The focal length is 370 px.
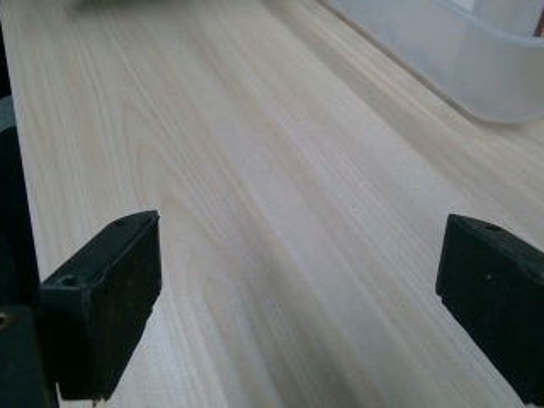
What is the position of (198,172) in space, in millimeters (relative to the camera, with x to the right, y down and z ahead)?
(-38, -16, 190)

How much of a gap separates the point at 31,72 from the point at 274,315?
0.260m

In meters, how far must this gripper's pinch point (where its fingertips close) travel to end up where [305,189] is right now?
0.064

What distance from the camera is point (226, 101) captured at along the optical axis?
21.5 cm

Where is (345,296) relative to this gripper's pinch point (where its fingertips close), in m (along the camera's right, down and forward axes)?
(0.023, 0.030, 0.032)

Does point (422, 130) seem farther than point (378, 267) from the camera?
Yes

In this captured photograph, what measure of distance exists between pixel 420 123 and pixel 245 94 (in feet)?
0.318

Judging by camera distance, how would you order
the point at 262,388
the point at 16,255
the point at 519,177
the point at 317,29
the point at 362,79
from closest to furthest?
the point at 262,388 → the point at 519,177 → the point at 362,79 → the point at 317,29 → the point at 16,255

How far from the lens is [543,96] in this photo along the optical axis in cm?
14.7

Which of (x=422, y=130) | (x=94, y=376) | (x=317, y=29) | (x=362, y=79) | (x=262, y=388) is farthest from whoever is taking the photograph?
(x=317, y=29)

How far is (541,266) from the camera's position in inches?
2.69

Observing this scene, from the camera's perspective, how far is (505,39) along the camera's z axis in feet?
0.431

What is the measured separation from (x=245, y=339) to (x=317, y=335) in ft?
0.090

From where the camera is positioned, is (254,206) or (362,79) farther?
(362,79)

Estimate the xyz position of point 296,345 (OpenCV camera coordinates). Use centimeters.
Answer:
(0.9, 5.3, 13.8)

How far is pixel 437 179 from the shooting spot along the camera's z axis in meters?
0.165

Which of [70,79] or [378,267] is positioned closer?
[378,267]

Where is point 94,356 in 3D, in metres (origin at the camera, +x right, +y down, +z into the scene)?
(-0.031, 0.026, 0.063)

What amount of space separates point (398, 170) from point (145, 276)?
127mm

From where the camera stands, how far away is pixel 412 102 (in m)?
0.190

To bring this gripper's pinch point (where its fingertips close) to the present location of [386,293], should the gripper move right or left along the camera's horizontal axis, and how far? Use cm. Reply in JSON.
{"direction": "right", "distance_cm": 3.8}

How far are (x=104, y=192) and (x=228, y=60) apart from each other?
113 millimetres

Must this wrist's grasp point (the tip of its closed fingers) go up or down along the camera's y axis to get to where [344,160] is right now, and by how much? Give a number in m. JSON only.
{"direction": "up", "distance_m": 0.027}

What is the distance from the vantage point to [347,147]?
182 mm

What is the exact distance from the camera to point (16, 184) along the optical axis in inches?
11.73

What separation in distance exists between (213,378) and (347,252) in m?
0.072

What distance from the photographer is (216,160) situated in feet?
0.631
